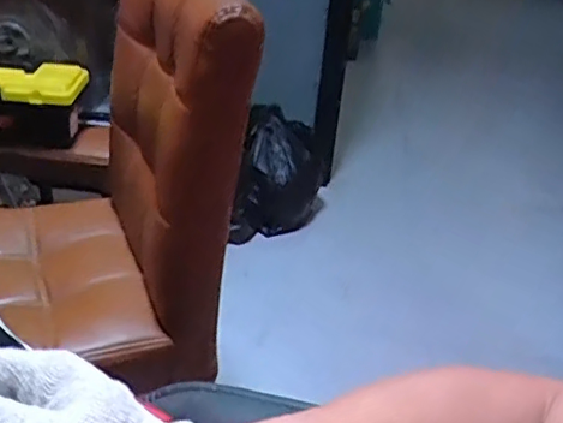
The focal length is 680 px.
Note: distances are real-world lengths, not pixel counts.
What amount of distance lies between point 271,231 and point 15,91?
0.883 metres

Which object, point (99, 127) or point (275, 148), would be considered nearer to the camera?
point (99, 127)

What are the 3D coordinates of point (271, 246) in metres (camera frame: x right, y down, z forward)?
(-0.027, 0.099, 1.890)

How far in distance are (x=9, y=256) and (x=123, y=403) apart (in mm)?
717

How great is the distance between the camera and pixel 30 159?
1281 millimetres

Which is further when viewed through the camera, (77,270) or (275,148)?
(275,148)

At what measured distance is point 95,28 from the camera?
4.096ft

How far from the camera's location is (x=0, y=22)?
1.251m

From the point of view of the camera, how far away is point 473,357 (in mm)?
1852

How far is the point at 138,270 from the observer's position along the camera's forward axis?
0.935 m

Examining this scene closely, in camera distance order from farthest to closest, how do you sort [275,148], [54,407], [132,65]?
[275,148]
[132,65]
[54,407]

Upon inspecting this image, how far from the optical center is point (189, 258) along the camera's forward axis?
78.0cm

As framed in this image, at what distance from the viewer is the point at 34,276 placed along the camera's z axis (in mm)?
939

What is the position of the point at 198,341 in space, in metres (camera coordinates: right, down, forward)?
(-0.101, 0.159, 0.824)

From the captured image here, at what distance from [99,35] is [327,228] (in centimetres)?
99.2

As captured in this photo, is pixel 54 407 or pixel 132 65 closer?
pixel 54 407

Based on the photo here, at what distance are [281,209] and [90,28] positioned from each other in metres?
0.794

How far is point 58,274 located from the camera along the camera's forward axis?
0.943 m

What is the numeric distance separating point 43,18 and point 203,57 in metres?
0.671

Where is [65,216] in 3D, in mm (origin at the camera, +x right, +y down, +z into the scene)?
(-339, 8, 1054)

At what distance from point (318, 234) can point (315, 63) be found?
67.8 centimetres

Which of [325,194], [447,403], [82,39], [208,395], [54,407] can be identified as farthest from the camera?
[325,194]

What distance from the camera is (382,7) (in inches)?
111.97
